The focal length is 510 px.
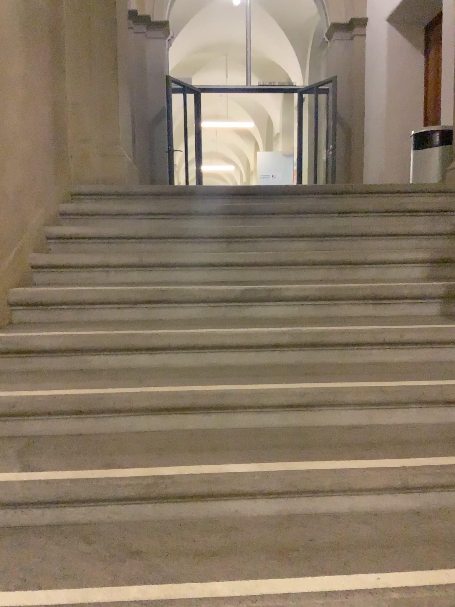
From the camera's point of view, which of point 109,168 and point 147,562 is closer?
point 147,562

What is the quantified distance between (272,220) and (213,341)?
1.24 meters

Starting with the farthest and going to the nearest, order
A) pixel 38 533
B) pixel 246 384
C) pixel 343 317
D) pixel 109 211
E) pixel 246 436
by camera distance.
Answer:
pixel 109 211
pixel 343 317
pixel 246 384
pixel 246 436
pixel 38 533

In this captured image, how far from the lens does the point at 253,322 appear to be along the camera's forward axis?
89.2 inches

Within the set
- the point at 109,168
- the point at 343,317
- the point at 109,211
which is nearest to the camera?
the point at 343,317

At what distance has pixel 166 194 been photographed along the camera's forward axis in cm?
340

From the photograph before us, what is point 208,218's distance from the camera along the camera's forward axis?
10.3 ft

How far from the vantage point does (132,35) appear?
12.8ft

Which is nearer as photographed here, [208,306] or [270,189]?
[208,306]

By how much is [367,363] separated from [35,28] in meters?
2.45

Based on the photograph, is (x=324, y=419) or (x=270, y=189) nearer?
(x=324, y=419)

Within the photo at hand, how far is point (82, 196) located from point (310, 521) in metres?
2.54

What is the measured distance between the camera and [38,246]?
2.69m

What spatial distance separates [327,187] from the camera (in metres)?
3.52

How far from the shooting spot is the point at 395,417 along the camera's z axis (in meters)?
1.79

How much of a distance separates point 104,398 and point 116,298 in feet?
2.21

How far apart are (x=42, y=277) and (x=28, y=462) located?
1.14 m

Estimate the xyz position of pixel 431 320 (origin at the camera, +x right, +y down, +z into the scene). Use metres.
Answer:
(0.90, 0.10, 2.23)

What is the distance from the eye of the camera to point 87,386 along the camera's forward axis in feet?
6.17

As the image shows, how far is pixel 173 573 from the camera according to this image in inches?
49.7

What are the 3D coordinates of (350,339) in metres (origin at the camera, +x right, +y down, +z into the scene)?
(0.53, 0.18, 2.16)

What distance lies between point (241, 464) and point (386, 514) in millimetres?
452

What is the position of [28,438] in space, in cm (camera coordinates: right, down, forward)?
(-67, 48, 172)
